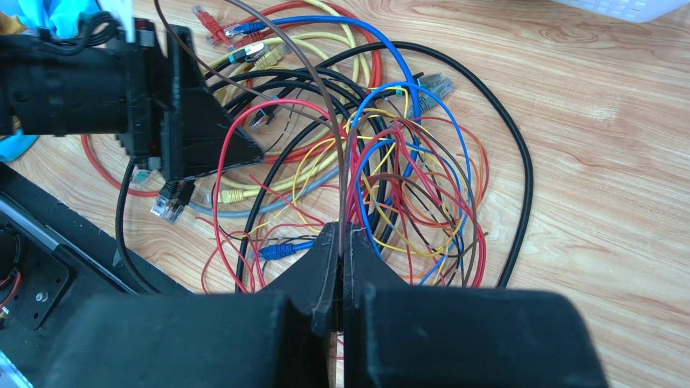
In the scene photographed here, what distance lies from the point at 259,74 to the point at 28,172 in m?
0.351

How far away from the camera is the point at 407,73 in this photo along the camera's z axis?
1.014ft

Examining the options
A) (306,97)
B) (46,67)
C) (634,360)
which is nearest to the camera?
(46,67)

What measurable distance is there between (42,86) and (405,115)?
0.256m

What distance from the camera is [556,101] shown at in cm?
29.2

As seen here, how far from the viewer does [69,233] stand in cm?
41.6

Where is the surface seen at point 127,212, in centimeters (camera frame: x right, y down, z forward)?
(-23.6, 2.1, 38.3)

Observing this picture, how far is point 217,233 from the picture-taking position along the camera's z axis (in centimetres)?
31.8

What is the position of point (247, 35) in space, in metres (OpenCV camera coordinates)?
(-0.107, -0.181, 0.398)

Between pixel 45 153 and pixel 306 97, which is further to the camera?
pixel 45 153

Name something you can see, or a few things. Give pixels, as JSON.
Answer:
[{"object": "thin brown wire", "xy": [328, 105]}]

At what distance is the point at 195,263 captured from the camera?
0.341 m

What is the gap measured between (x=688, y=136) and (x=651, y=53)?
0.077 meters

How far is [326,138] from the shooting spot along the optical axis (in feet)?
1.086

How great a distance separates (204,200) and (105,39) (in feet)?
0.577

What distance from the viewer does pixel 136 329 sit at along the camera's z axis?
3.2 cm

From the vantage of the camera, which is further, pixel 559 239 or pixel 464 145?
pixel 464 145

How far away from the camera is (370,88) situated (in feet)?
1.096
